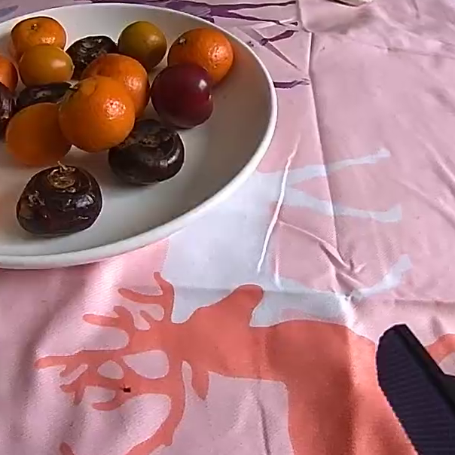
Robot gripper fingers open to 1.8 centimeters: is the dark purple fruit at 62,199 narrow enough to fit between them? no
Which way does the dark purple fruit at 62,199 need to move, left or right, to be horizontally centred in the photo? right
